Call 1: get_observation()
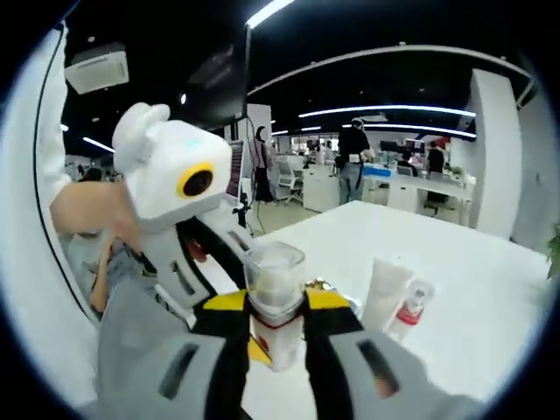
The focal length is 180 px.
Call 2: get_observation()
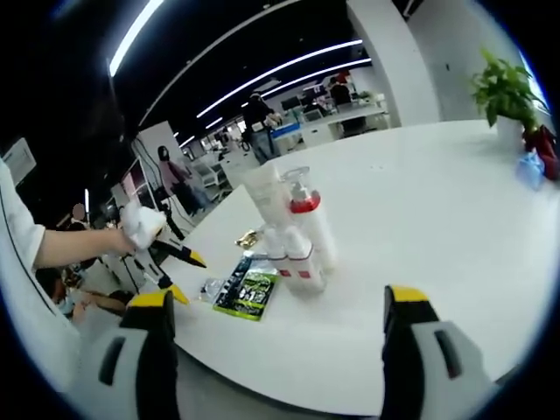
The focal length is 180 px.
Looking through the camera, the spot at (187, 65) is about 211cm away.
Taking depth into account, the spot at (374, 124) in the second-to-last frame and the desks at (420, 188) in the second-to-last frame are 409cm apart.
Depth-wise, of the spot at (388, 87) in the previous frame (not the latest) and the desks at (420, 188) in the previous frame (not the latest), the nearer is the desks at (420, 188) in the previous frame (not the latest).
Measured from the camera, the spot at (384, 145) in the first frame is 418cm away.
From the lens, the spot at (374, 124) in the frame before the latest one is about 483cm away.
